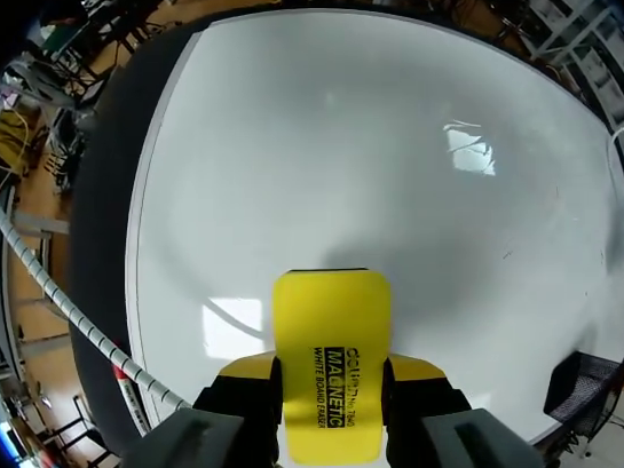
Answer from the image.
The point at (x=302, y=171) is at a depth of 0.178 m.
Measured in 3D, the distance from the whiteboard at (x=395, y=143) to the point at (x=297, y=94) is 0.097 m.
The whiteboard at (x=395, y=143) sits 0.179 m from the camera.
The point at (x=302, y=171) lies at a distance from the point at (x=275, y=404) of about 0.153 m.
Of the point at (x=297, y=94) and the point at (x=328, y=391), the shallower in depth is the point at (x=328, y=391).
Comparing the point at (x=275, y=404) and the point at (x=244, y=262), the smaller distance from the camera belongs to the point at (x=275, y=404).
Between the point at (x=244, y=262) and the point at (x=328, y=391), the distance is 0.111 m.
